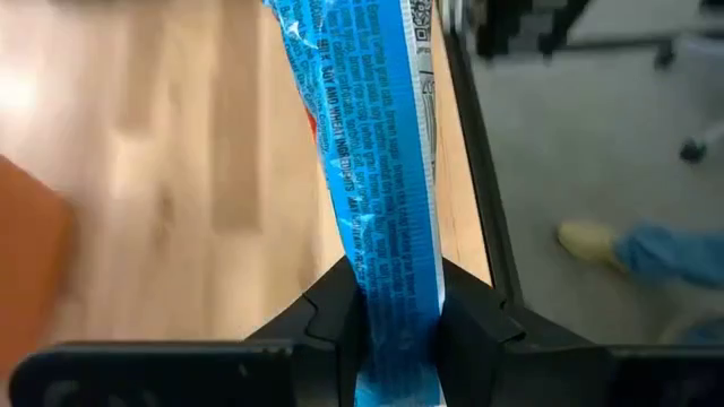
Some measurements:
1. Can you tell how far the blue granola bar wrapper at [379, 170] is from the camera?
Roughly 7.3 cm
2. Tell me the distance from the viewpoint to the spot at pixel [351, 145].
Roughly 7.2 cm
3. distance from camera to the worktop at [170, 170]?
Roughly 32.7 cm
